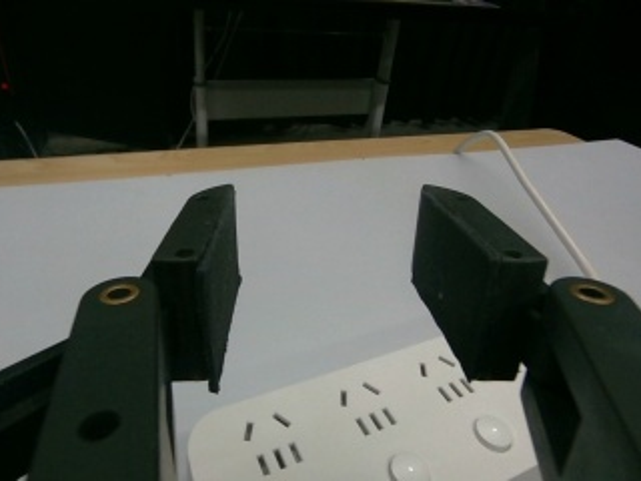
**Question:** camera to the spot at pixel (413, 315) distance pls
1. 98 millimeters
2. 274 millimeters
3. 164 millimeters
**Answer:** 2. 274 millimeters

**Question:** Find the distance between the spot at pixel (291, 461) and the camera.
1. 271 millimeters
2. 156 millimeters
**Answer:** 2. 156 millimeters

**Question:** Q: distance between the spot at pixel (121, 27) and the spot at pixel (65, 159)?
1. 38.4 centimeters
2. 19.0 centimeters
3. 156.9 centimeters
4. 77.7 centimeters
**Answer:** 3. 156.9 centimeters

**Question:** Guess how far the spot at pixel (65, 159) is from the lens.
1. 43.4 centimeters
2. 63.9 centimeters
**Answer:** 1. 43.4 centimeters

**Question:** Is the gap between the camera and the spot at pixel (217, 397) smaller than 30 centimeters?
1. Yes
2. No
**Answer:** 1. Yes

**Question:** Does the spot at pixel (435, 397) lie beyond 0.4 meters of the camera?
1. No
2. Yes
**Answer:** 1. No

